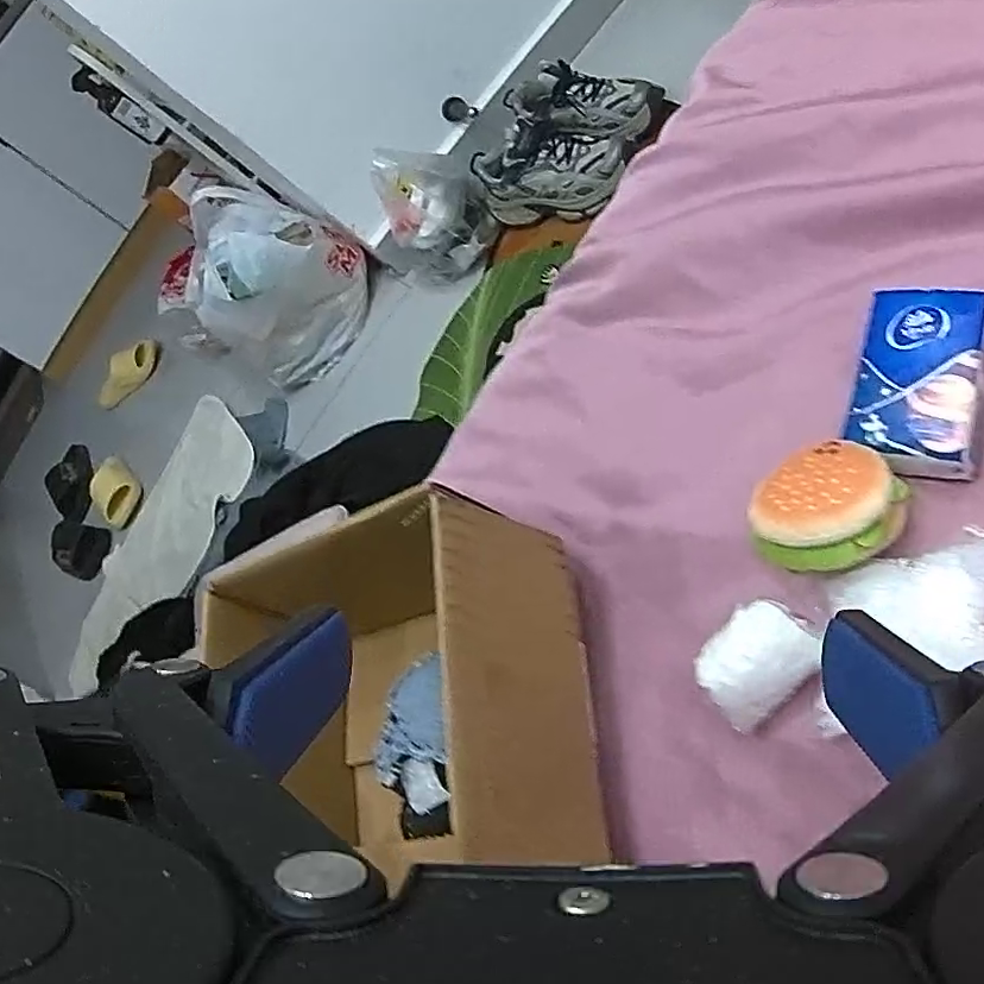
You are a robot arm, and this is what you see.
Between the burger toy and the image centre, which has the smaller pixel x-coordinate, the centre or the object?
The centre.
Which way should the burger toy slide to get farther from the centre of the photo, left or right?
Right.
